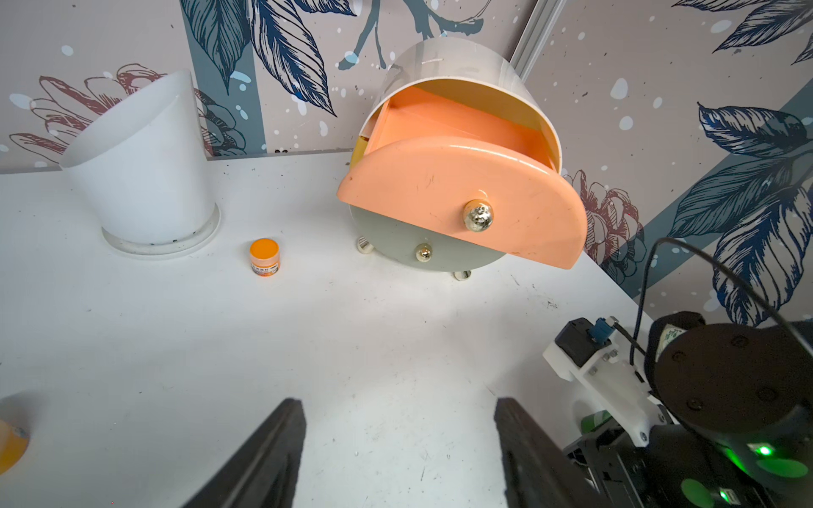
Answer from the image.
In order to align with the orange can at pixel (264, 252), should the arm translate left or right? left
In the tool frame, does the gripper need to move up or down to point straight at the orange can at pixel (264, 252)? down
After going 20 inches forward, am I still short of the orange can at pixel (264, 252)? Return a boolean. false
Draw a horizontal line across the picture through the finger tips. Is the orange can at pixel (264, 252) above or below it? above
